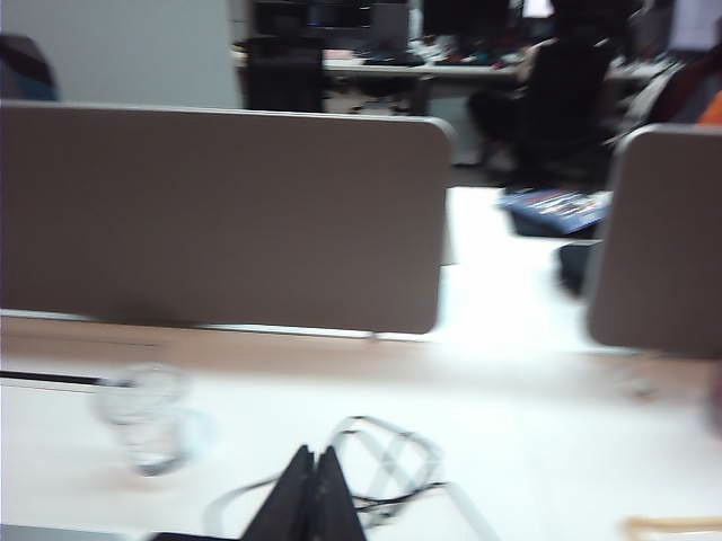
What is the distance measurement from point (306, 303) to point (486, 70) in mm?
3237

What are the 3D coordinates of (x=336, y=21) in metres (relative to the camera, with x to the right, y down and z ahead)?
(-0.218, -1.752, 3.652)

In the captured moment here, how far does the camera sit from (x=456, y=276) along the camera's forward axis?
0.978m

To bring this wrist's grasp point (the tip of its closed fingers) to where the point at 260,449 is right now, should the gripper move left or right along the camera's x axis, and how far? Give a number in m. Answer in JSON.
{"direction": "left", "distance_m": 0.119}

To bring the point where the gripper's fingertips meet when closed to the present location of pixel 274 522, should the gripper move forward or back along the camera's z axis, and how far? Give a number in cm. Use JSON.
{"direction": "back", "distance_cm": 1.8}

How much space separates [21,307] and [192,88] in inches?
56.38

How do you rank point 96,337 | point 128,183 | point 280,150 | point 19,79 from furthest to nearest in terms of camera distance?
point 19,79
point 96,337
point 128,183
point 280,150

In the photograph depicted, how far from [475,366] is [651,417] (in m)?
0.229

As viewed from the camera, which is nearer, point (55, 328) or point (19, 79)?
point (55, 328)

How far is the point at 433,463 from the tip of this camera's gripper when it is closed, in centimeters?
54.2

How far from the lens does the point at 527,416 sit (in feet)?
2.173

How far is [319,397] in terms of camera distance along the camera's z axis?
2.266 ft

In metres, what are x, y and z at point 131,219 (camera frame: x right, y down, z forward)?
(-0.330, -0.069, 0.720)

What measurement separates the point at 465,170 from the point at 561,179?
2.400ft

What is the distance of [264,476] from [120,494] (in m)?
0.155

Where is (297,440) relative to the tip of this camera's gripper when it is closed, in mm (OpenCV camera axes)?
(-77, 172, 531)

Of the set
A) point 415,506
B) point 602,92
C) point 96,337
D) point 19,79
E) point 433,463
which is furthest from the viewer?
point 602,92

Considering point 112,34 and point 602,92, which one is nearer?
point 112,34

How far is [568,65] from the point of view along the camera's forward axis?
290.2cm

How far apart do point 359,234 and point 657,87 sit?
226.8 centimetres

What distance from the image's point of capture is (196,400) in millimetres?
685

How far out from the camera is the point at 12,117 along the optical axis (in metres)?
0.659

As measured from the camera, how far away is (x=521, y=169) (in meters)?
3.267

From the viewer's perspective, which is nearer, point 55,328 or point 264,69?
point 55,328

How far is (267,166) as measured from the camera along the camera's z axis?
0.659 meters

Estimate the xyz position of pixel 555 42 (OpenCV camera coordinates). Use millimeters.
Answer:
(1040, -1254, 2851)

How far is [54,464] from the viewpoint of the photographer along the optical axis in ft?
1.948
